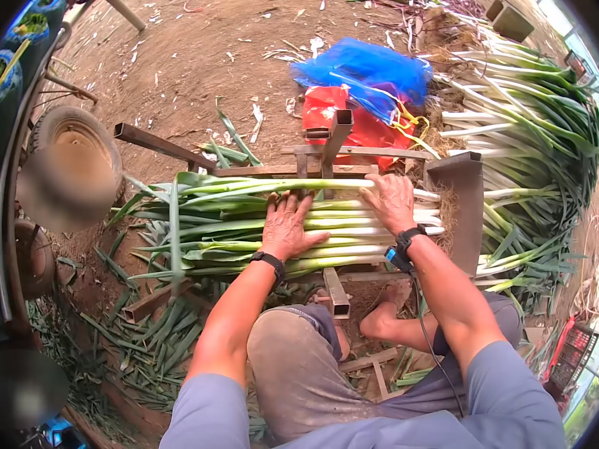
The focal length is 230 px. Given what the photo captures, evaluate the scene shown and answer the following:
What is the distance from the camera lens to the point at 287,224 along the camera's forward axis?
0.505 meters

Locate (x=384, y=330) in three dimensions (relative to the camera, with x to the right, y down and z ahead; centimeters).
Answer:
(23.5, 29.0, 55.4)

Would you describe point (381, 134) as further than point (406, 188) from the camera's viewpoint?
Yes

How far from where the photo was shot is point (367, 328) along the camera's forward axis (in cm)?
62.6

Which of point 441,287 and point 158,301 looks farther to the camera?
point 158,301

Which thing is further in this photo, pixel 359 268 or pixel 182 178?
pixel 359 268

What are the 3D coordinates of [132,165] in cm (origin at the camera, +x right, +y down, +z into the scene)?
(-69.4, -25.3, 74.8)

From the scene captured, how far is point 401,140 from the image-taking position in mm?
629

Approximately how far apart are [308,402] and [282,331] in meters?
0.135

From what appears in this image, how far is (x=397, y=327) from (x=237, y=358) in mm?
422

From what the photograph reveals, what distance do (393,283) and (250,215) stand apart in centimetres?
48.4

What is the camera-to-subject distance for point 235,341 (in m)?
0.301

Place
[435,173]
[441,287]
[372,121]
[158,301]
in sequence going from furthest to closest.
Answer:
[372,121]
[435,173]
[158,301]
[441,287]

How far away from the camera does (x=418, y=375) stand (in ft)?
2.232

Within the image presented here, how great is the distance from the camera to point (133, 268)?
2.460ft

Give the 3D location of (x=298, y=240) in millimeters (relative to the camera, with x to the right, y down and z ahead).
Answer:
(-2, 35, 501)

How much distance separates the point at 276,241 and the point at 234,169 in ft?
1.046

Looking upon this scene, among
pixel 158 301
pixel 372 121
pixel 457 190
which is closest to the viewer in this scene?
pixel 158 301

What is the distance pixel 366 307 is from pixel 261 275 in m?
0.460

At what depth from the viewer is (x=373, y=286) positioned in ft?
2.328

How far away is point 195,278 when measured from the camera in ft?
1.786

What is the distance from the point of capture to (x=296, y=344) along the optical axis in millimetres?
288

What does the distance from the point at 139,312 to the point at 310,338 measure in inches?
11.92
